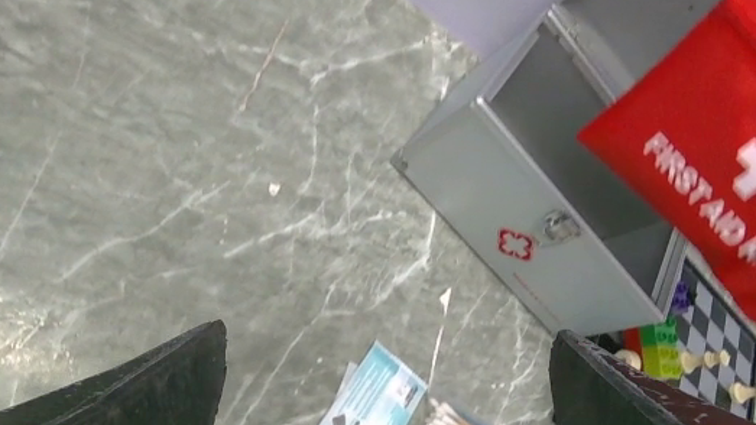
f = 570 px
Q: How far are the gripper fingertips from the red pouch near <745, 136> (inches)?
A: 11.3
